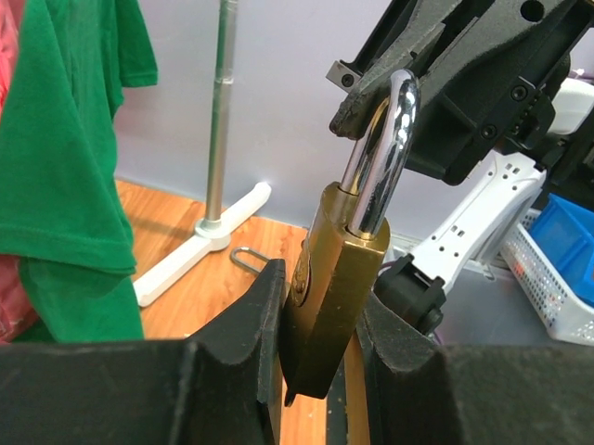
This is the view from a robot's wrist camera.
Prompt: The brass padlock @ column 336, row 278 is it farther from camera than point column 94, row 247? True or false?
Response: false

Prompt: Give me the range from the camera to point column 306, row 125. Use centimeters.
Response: 71.6 centimeters

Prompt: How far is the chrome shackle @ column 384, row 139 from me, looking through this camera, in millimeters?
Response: 86 millimeters

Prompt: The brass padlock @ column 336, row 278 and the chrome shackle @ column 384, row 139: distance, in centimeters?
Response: 3.3 centimeters

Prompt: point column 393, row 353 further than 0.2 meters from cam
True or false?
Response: false

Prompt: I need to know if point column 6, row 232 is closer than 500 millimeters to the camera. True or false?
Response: true

